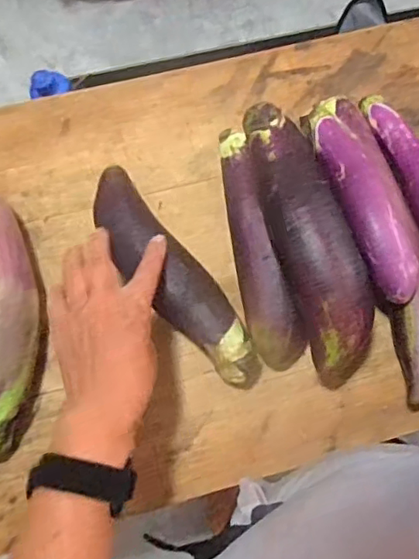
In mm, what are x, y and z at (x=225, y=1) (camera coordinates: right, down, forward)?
(45, -772, 1491)

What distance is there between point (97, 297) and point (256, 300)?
0.14m

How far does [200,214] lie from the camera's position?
1.934 ft

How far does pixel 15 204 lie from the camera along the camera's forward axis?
0.62 metres

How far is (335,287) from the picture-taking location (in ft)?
1.46

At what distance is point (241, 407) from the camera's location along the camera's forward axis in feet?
1.81

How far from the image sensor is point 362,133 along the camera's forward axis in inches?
20.97

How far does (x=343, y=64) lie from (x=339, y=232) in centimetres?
24.4

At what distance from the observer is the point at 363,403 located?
52.3 cm

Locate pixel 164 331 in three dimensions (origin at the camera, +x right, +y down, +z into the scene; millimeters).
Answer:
(-39, 46, 572)

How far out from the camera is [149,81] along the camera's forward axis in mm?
628

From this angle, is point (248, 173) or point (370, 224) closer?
point (370, 224)

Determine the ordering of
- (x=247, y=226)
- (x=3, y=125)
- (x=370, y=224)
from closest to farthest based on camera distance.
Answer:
(x=370, y=224), (x=247, y=226), (x=3, y=125)

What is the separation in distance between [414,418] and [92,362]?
11.10 inches

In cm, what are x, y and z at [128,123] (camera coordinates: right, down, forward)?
(-8.6, -17.3, 62.2)

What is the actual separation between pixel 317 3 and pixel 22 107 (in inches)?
46.38

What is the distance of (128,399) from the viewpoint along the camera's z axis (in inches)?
17.49

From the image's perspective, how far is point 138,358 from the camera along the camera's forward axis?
1.507 ft

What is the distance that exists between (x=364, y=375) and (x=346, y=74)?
1.044 ft

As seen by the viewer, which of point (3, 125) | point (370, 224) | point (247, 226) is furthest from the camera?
point (3, 125)

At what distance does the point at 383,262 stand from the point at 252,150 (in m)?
0.16

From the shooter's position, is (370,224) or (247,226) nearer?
(370,224)
